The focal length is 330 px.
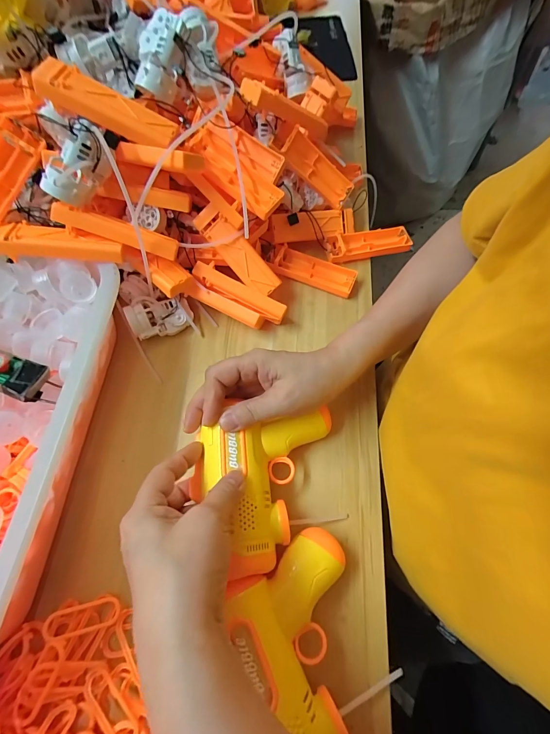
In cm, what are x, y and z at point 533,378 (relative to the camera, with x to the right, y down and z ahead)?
(13.3, 0.6, 17.0)

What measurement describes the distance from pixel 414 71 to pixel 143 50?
3.094ft

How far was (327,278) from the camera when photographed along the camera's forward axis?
1.320 feet

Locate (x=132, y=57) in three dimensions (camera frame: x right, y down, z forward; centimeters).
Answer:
(-13.5, -29.4, 31.5)

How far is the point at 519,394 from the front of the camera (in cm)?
17.5

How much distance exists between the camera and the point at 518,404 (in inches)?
6.90

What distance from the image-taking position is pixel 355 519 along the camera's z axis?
0.296 meters

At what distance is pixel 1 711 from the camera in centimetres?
23.8

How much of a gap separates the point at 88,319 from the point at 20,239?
0.089 meters

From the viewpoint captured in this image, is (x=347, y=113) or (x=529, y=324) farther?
(x=347, y=113)

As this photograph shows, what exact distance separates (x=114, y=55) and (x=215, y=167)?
13.4cm

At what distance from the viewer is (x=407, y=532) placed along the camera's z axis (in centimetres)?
27.3

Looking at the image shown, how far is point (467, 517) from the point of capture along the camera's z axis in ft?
0.687

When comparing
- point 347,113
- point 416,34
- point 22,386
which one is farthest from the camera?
point 416,34

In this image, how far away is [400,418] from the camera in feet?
0.891

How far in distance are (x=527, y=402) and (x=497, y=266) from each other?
0.357ft

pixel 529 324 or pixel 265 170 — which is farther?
pixel 265 170

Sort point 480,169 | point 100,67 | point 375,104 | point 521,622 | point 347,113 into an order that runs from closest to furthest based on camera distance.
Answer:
point 521,622, point 100,67, point 347,113, point 375,104, point 480,169

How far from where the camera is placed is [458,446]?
21.1 cm

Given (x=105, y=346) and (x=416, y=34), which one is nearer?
(x=105, y=346)

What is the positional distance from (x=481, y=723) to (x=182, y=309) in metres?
0.661

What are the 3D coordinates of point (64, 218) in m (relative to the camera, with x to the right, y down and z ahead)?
(-0.189, -0.133, 0.298)

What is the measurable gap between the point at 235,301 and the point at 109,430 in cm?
20.1
